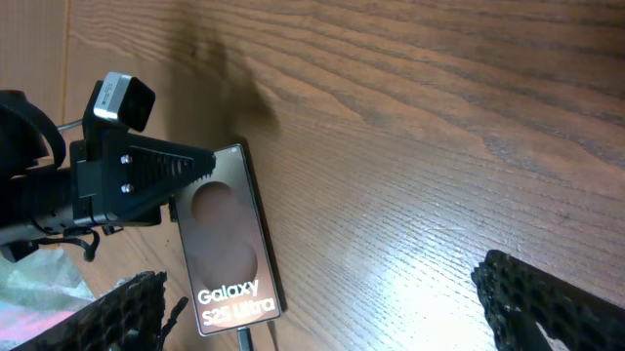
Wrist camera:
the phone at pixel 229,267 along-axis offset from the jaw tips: 15.3 cm.
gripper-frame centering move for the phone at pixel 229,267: Left 7.4 cm, down 12.5 cm.
